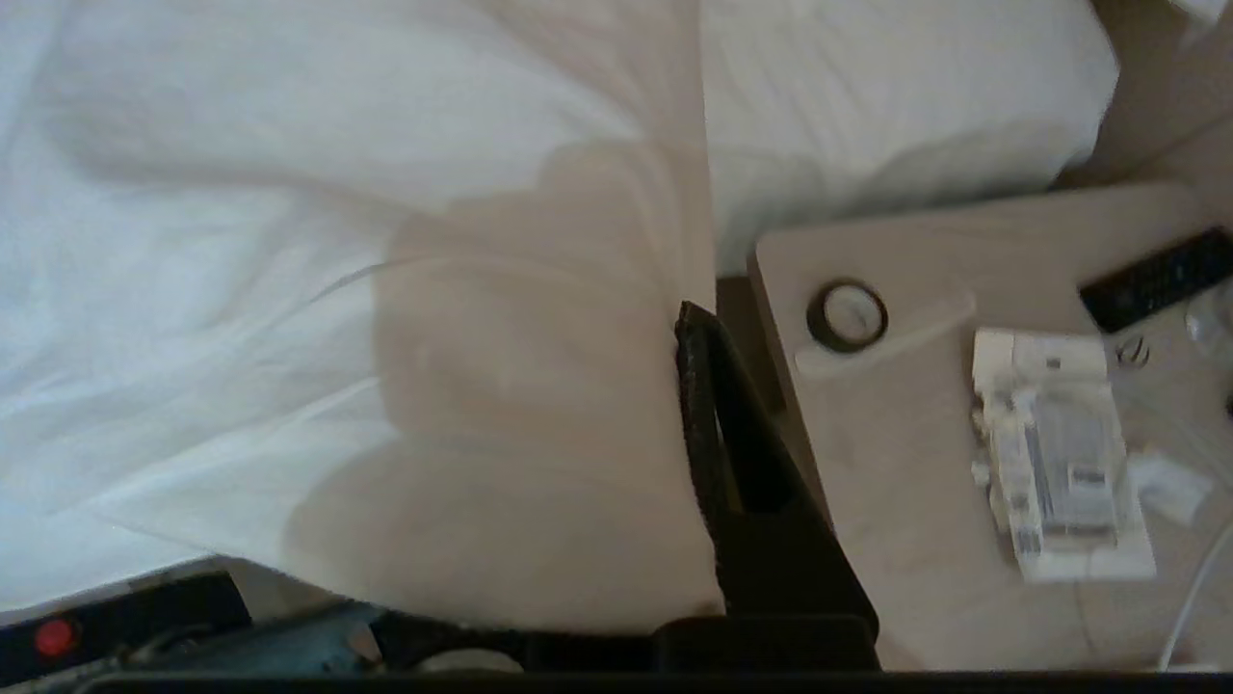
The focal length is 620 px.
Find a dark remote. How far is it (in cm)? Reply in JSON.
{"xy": [1156, 280], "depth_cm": 53.6}
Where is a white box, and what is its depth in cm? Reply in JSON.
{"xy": [1060, 452], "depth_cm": 45.9}
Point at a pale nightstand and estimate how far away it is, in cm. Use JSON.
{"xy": [915, 463], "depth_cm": 45.5}
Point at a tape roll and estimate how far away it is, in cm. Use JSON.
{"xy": [846, 314], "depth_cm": 46.0}
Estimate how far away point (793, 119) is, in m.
0.455
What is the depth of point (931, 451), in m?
0.460
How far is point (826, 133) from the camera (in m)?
0.465
